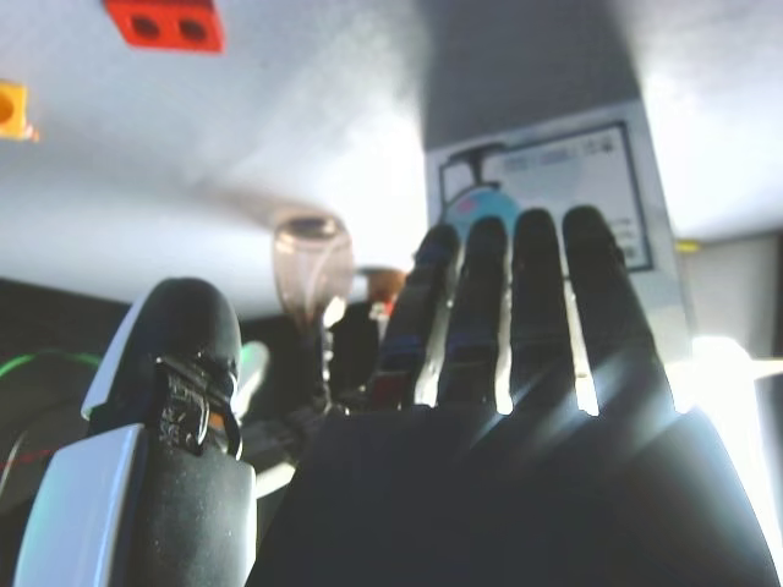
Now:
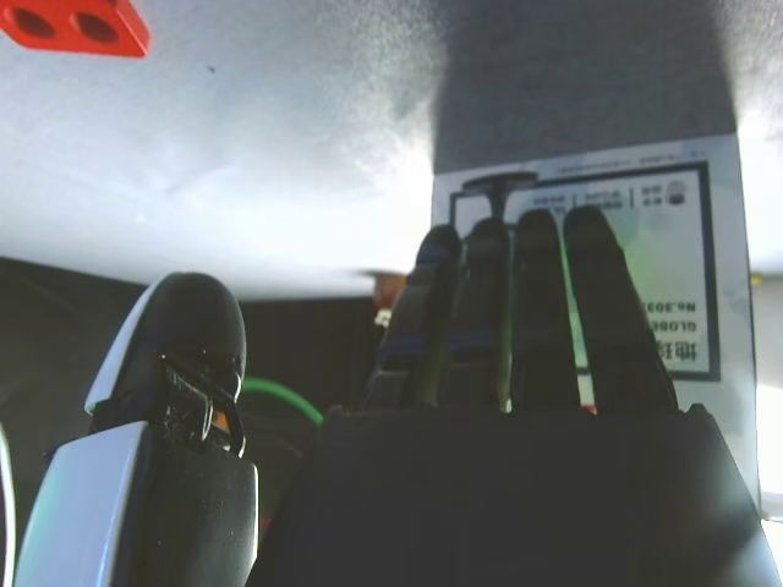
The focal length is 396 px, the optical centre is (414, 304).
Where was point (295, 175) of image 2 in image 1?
[314, 161]
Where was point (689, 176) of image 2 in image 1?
[613, 131]
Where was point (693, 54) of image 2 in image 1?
[597, 37]
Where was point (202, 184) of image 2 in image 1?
[235, 175]
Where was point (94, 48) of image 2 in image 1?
[187, 44]
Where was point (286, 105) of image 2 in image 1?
[315, 93]
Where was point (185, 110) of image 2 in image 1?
[237, 101]
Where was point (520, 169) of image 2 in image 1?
[492, 140]
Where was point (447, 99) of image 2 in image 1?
[433, 82]
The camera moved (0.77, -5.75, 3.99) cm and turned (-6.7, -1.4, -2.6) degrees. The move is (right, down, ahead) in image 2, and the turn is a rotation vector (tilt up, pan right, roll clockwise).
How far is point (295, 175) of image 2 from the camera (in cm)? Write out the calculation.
Match in image 1: (314, 161)
Lens distortion: small
Corrected for the turn = (314, 161) rotated by (6.7, 1.4, 2.6) degrees = (327, 103)
Disparity in y = 103 - 175 = -72 px
Pixels from centre = 103 - 304 = -201 px
Depth = (focal length * move down - pixels from centre * move ahead) / disparity = (396 * (-5.75) - (-201) * 3.99) / (-72) = (-2277 - (-801.99)) / (-72) = -1475.01 / (-72) = 20.5 cm
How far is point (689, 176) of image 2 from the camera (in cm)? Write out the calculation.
Match in image 1: (613, 131)
Lens distortion: small
Corrected for the turn = (613, 131) rotated by (6.7, 1.4, 2.6) degrees = (647, 80)
Disparity in y = 80 - 176 = -96 px
Pixels from centre = 80 - 304 = -224 px
Depth = (focal length * move down - pixels from centre * move ahead) / disparity = (396 * (-5.75) - (-224) * 3.99) / (-96) = (-2277 - (-893.76)) / (-96) = -1383.24 / (-96) = 14.4 cm
